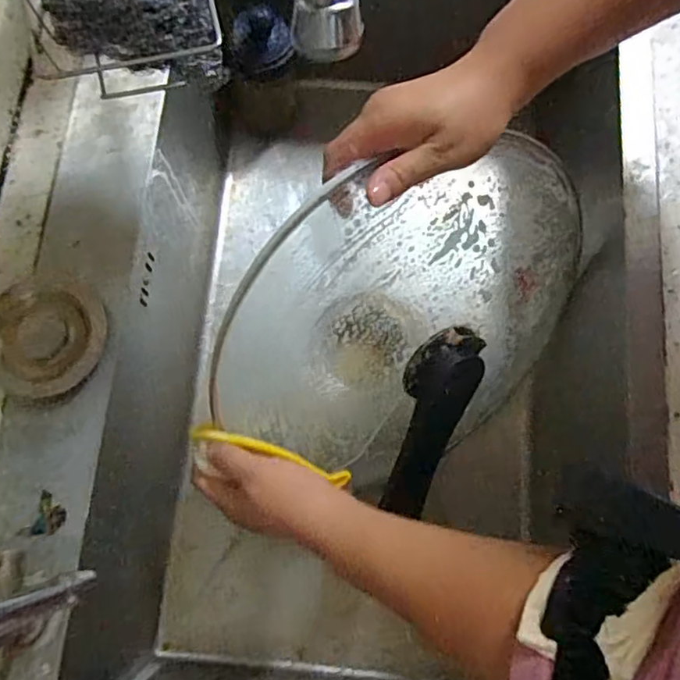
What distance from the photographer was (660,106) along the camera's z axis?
483 mm

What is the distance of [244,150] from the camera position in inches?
26.56

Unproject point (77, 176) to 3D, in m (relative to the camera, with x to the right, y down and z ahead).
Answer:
(-0.199, -0.124, 0.467)

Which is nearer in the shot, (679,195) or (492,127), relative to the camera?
(492,127)

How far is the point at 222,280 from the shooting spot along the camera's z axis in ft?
2.08

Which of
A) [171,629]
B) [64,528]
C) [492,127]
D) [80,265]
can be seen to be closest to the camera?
[492,127]

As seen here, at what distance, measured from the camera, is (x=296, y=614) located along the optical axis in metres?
0.57

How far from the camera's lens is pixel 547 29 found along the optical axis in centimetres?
33.8

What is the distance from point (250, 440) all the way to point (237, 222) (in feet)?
0.98

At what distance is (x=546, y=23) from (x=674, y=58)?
0.742 ft

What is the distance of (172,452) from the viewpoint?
59.9 centimetres

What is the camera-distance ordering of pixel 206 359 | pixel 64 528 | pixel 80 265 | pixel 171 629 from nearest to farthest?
pixel 64 528, pixel 80 265, pixel 171 629, pixel 206 359

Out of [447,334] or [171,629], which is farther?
[171,629]

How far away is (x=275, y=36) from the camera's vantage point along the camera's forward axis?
55.9cm

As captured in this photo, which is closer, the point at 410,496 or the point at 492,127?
the point at 492,127

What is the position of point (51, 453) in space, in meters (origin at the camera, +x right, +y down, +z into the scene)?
(-0.193, 0.076, 0.413)

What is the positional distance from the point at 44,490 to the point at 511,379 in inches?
15.79

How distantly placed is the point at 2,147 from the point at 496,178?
0.36m

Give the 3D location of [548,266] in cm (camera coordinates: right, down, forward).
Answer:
(15.9, -5.6, 47.6)

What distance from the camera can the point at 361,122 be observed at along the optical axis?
0.35m

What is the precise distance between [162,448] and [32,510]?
0.20 meters

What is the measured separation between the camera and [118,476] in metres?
0.57
